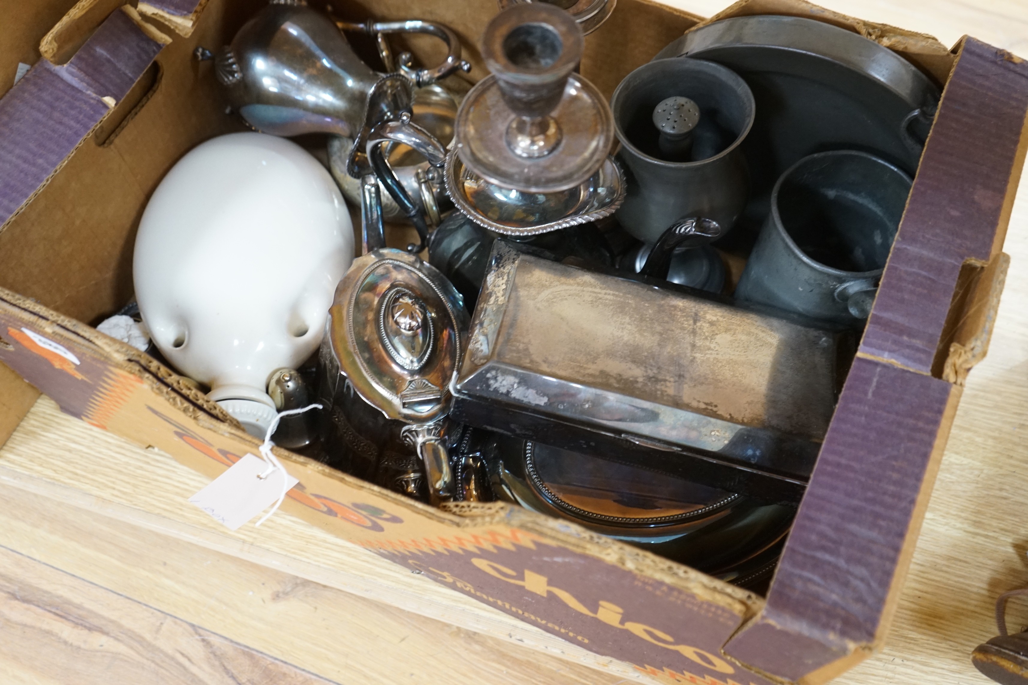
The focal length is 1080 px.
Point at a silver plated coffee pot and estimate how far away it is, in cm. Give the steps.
Pixel: (393, 371)
Edge pixels: (391, 247), (395, 490)
Size in the image = √((395 - 391)² + (490 - 247)²) = 243 px
Actual size ≈ 13.3 cm
Distance from the camera = focal length · actual size / size in the image = 1080 · 13.3 / 243 = 59.1 cm
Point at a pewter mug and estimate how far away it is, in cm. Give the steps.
Pixel: (705, 156)
Edge pixels: (656, 240), (691, 60)
Size in the image = √((691 - 656)² + (240 - 60)²) = 183 px
Actual size ≈ 10.2 cm
Distance from the camera = focal length · actual size / size in the image = 1080 · 10.2 / 183 = 60.2 cm
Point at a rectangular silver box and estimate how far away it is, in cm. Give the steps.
Pixel: (649, 376)
Edge pixels: (470, 333), (831, 416)
Size in the image = √((831 - 470)² + (416 - 333)²) = 370 px
Actual size ≈ 19.1 cm
Distance from the camera = focal length · actual size / size in the image = 1080 · 19.1 / 370 = 55.8 cm
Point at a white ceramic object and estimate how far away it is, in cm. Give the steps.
Pixel: (242, 265)
Edge pixels: (223, 407), (258, 134)
Size in the image = √((258 - 223)² + (407 - 134)²) = 275 px
Actual size ≈ 15.9 cm
Distance from the camera = focal length · actual size / size in the image = 1080 · 15.9 / 275 = 62.4 cm
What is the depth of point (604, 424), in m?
0.55
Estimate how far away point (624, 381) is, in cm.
55.2
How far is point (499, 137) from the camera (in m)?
0.48
